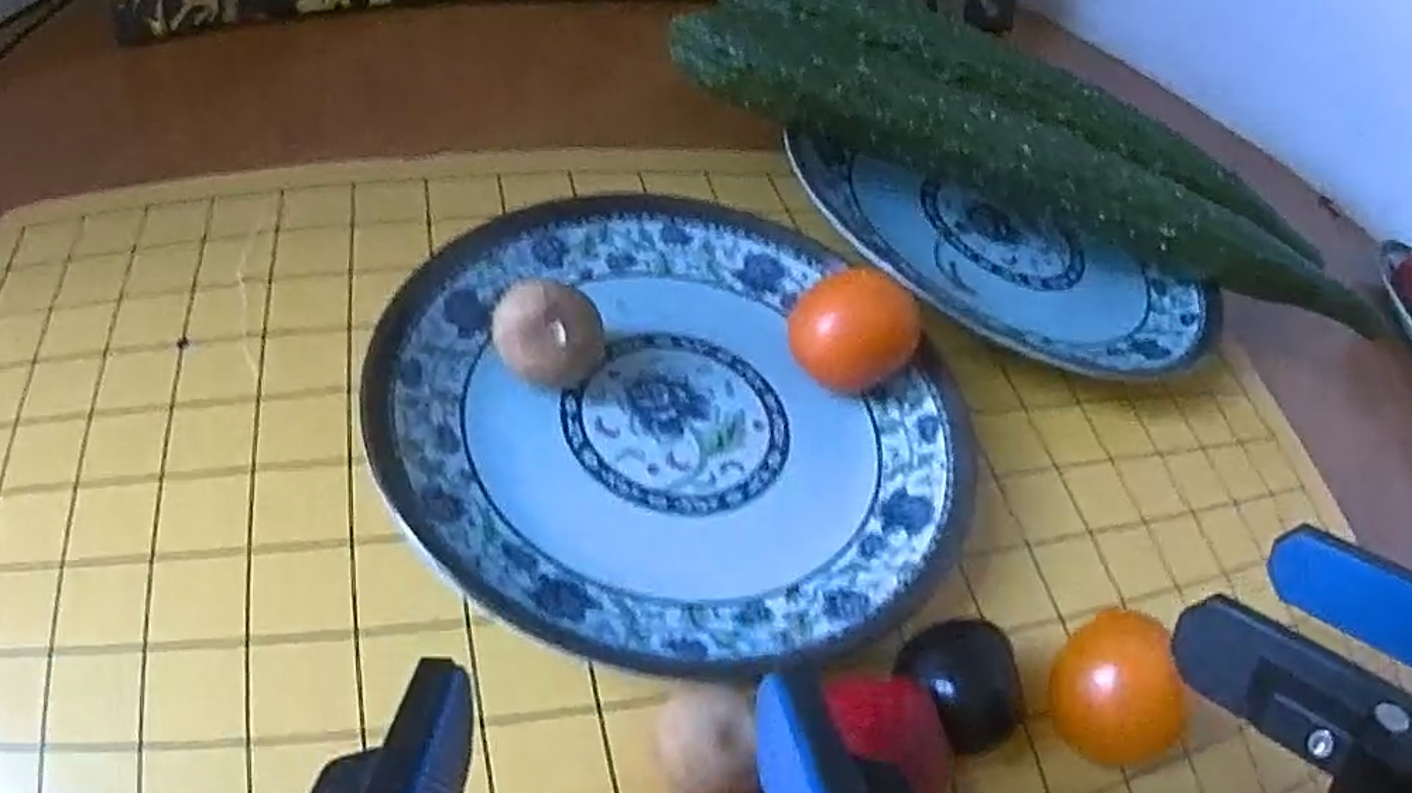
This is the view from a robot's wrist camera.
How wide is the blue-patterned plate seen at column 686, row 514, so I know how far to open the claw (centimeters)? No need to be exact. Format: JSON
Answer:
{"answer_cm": 14}
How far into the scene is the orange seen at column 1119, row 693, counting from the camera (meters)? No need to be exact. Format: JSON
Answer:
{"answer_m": 0.15}
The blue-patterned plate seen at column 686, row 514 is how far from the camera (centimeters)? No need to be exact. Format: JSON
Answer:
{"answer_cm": 19}
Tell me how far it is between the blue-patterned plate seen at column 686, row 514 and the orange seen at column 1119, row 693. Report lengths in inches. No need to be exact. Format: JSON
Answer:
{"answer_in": 4}
